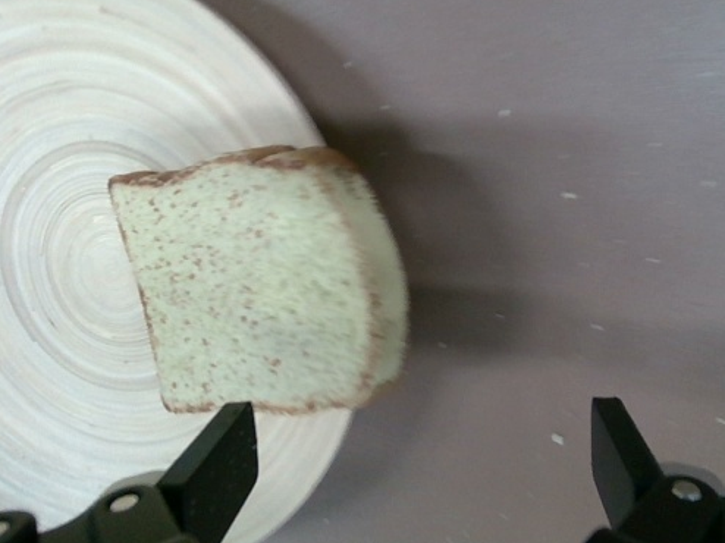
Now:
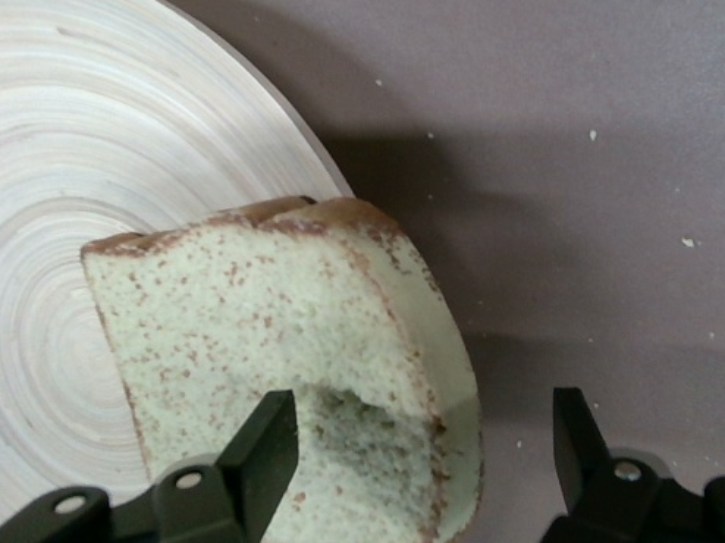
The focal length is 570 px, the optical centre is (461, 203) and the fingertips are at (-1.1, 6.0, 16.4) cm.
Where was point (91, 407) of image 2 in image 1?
[105, 311]
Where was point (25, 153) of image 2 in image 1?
[61, 103]
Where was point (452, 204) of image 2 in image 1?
[403, 168]
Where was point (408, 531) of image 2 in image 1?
[353, 377]
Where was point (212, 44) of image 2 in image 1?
[223, 28]
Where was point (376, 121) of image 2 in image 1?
[345, 93]
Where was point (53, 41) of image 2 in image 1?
[93, 17]
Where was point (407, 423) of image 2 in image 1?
[355, 301]
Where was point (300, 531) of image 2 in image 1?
[274, 388]
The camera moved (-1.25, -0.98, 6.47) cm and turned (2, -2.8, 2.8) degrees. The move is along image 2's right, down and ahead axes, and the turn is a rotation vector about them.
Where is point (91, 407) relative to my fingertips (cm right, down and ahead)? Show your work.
Match in image 1: (105, 311)
Lens distortion: small
With the camera's turn undone = (105, 311) rotated by (-2, 2.8, -2.8) degrees = (146, 345)
Shift in y = 345 - 407 = -62 px
Pixels from centre = 345 - 203 = 142 px
Depth = (focal length · move down - pixels from centre · move ahead) / shift = (570 · (-0.98) - 142 · 6.47) / (-62) = (-558.6 - 918.74) / (-62) = -1477.34 / (-62) = 23.8 cm
Right of the camera ≈ -15.6 cm
Down from the camera ≈ 8.7 cm
Offset = (right, down, depth) - fingertips = (-15.6, 8.7, 23.8) - (-1.1, 6.0, 16.4) = (-14.5, 2.7, 7.4) cm
Between the fingers? no
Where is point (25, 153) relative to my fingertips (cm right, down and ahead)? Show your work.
Match in image 1: (61, 103)
Lens distortion: small
With the camera's turn undone = (61, 103) rotated by (-2, 2.8, -2.8) degrees = (99, 144)
Shift in x = 99 - 25 = 74 px
Pixels from centre = 99 - 461 = -362 px
Depth = (focal length · move right - pixels from centre · move ahead) / shift = (570 · (-1.25) - (-362) · 6.47) / 74 = (-712.5 - (-2342.14)) / 74 = 1629.64 / 74 = 22.0 cm
Right of the camera ≈ -17.0 cm
Down from the camera ≈ -2.0 cm
Offset = (right, down, depth) - fingertips = (-17.0, -2.0, 22.0) - (-1.1, 6.0, 16.4) = (-15.9, -8.0, 5.6) cm
Between the fingers? no
